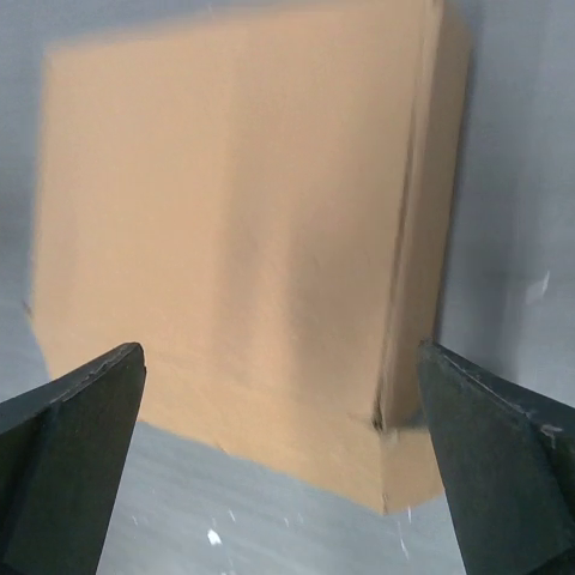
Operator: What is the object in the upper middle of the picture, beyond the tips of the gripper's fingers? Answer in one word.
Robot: Box
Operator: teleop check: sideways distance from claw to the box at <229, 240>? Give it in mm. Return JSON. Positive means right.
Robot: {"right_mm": -25}
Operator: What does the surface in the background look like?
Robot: It is a plain grey surface with some small white marks or specks on it.
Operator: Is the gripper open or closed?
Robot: It is open
